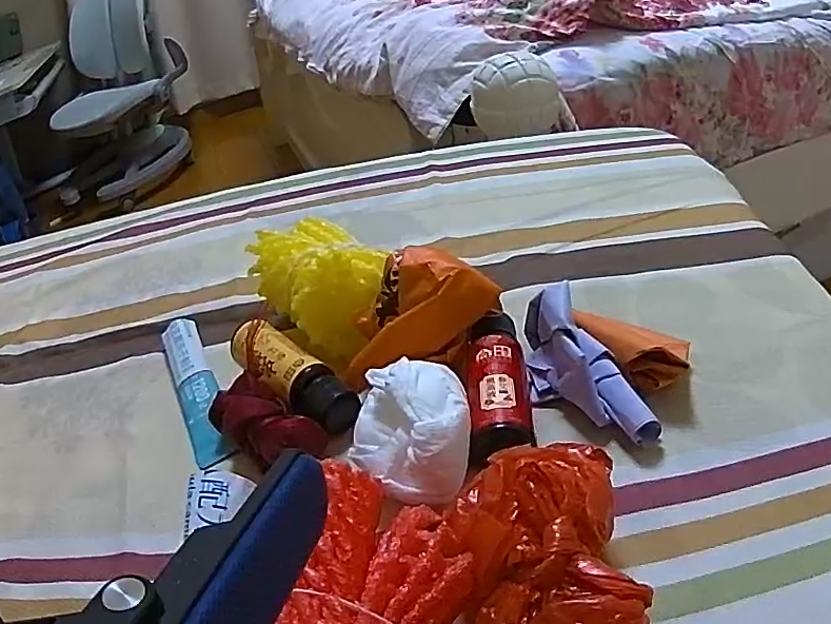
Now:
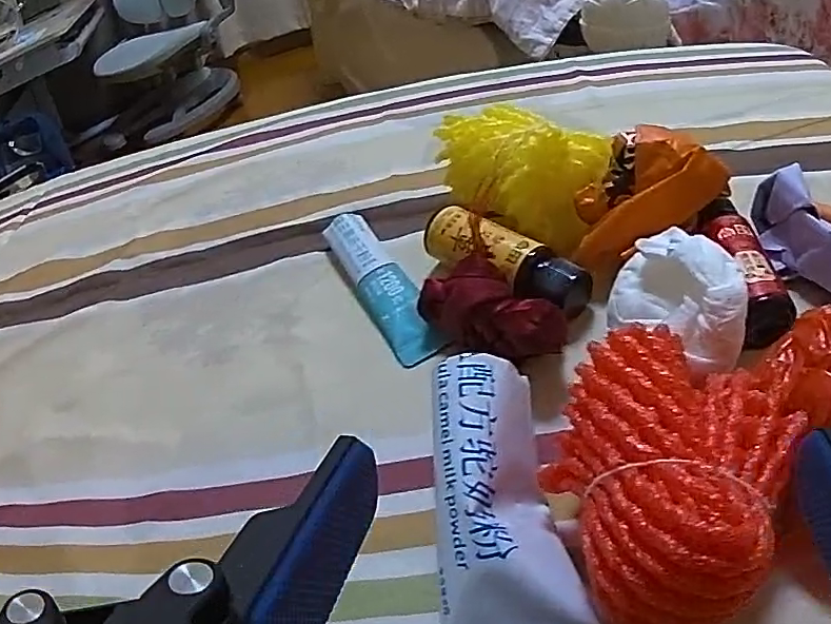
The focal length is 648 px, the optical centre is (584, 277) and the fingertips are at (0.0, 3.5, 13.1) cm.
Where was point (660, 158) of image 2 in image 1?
[422, 281]
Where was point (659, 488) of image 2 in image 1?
[292, 614]
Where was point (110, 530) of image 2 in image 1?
out of view
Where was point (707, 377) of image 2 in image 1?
[400, 509]
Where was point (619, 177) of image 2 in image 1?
[387, 298]
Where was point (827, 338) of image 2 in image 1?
[505, 483]
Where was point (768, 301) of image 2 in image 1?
[504, 429]
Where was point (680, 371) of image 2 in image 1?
[354, 507]
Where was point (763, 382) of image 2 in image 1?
[442, 520]
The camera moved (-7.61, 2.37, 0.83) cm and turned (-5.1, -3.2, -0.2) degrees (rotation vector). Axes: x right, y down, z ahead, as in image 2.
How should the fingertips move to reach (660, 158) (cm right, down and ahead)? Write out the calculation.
Same point in image 1: (422, 281)
Lens distortion: small
With the camera's turn undone = (422, 281) rotated by (5.1, 3.2, 0.2) degrees = (460, 223)
Parallax in x = 460 - 660 = -200 px
Pixels from centre = 460 - 584 = -124 px
Depth = (focal length * move right - pixels from centre * move ahead) / parallax = (648 * (-7.61) - (-124) * 0.83) / (-200) = (-4931.28 - (-102.92)) / (-200) = -4828.36 / (-200) = 24.1 cm
Right of the camera = (x - centre x) * depth / focal length = (660 - 584) * 24.1 / 648 = 2.8 cm
Down from the camera = (y - centre y) * depth / focal length = (158 - 277) * 24.1 / 648 = -4.4 cm
From the fingertips = (right, down, depth) - fingertips = (2.8, -4.4, 24.1) - (0.0, 3.5, 13.1) = (2.8, -7.9, 11.0) cm
Between the fingers? no
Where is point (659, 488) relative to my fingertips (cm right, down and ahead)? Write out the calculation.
Same point in image 1: (292, 614)
Lens distortion: too large to triangulate
Estimated depth: about 12.8 cm
Right of the camera = (x - centre x) * depth / focal length = (659 - 584) * 12.8 / 648 = 1.5 cm
Down from the camera = (y - centre y) * depth / focal length = (488 - 277) * 12.8 / 648 = 4.2 cm
From the fingertips = (right, down, depth) - fingertips = (1.5, 4.2, 12.8) - (0.0, 3.5, 13.1) = (1.5, 0.7, -0.3) cm
Between the fingers? yes
